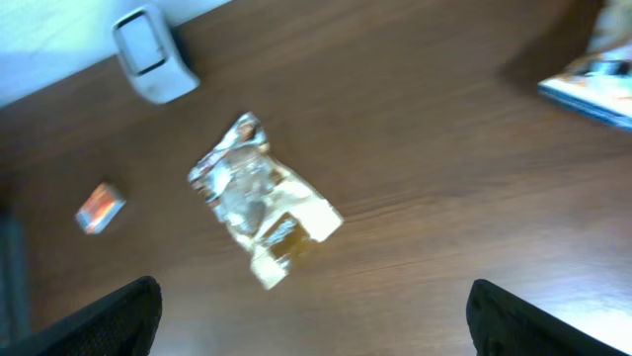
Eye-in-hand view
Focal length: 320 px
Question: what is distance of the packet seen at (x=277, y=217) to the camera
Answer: 18.1 inches.

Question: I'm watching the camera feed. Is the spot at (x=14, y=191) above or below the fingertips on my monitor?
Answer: Above.

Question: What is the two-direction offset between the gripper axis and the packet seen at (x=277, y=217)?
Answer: 2.1 inches left and 6.8 inches down.

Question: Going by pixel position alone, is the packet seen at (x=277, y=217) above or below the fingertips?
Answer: Above.

